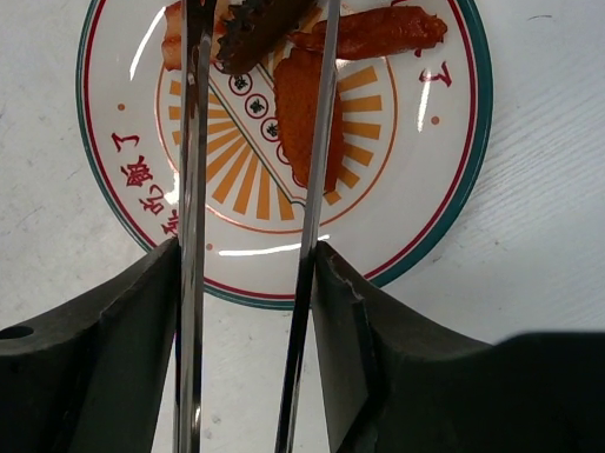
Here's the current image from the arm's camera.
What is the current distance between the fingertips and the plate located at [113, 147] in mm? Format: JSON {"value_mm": 135}
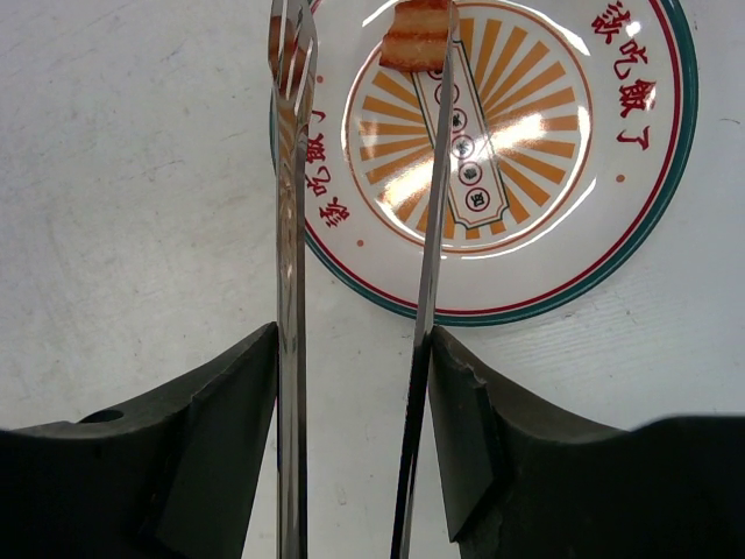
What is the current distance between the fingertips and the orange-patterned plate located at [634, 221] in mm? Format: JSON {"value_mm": 151}
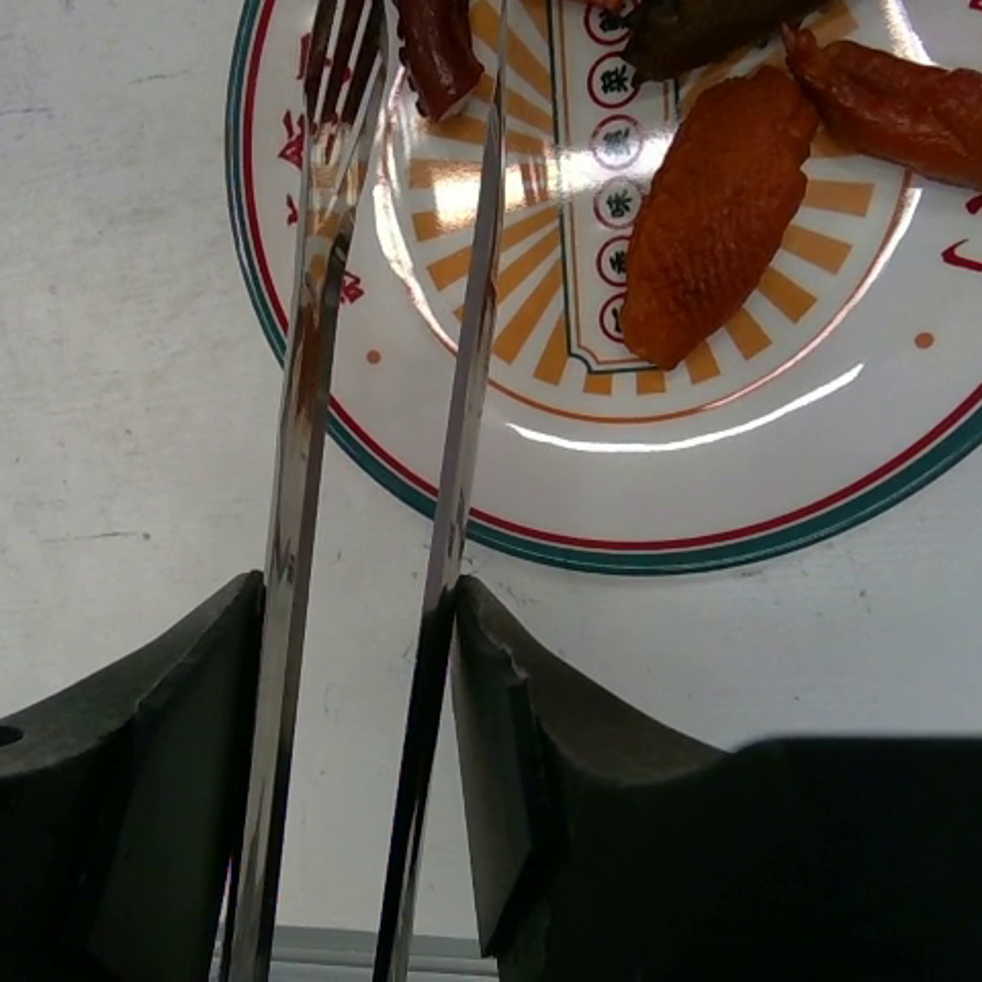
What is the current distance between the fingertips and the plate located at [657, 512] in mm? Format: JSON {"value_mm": 96}
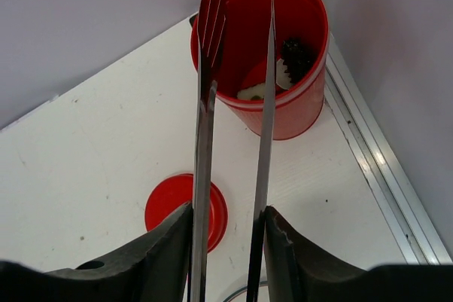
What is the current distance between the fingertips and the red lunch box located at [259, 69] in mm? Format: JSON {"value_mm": 268}
